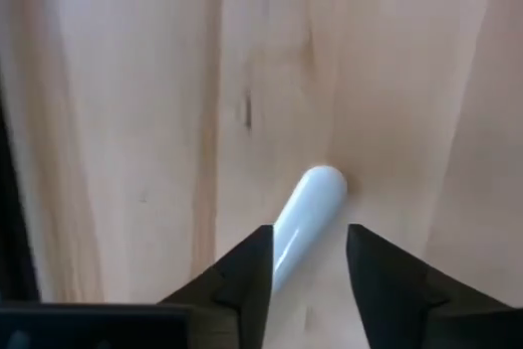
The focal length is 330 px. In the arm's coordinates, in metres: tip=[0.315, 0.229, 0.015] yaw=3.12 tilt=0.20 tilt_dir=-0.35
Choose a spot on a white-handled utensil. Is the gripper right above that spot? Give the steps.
White-handled utensil: pixel (303, 215)
Spot straight below the gripper: (318, 227)
Error right in the image ≈ -0.005 m
Error up in the image ≈ 0.004 m
Image right, in the arm's axes = (cos(yaw), sin(yaw)) = (cos(3.12), sin(3.12)) = (-1.000, 0.022)
Image up, in the arm's axes = (-sin(yaw), cos(yaw)) = (-0.022, -1.000)
Move = error right · image right + error up · image up = -0.005 · (-1.000, 0.022) + 0.004 · (-0.022, -1.000) = (0.005, -0.004) m
Target = tip + move = (0.315, 0.229) + (0.005, -0.004) = (0.320, 0.225) m
Distance to move = √(0.005² + (-0.004)²) = 0.006 m
Lined up (within 0.02 m)? 0.006 < 0.02, so yes
